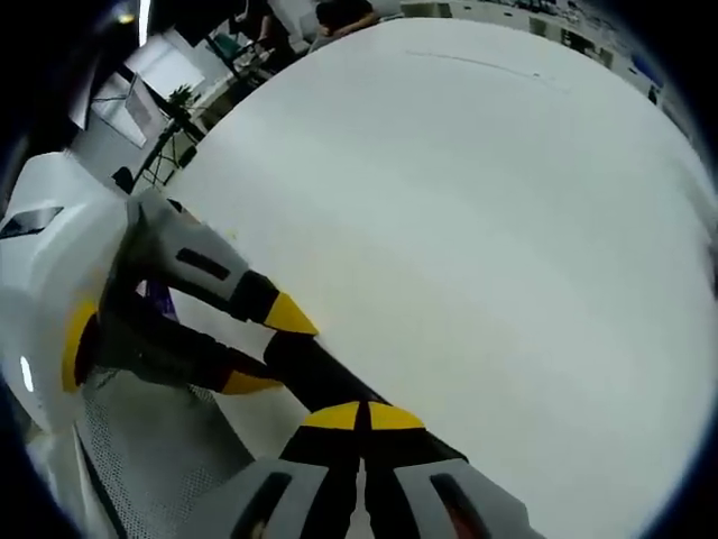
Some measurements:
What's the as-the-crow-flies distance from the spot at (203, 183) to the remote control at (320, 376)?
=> Approximately 0.395 metres.
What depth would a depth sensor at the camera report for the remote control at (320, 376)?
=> Approximately 0.142 metres.
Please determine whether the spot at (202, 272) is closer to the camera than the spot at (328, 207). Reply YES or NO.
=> YES.
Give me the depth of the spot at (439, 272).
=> Approximately 0.146 metres.
